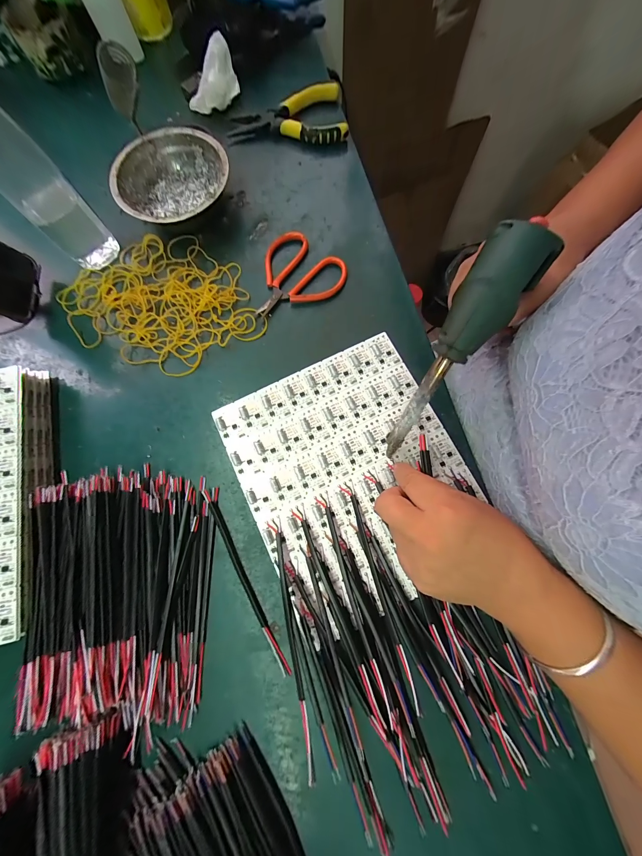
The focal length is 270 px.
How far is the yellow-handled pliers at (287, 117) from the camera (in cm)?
34.1
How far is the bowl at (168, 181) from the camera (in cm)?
32.1
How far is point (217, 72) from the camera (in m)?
0.323
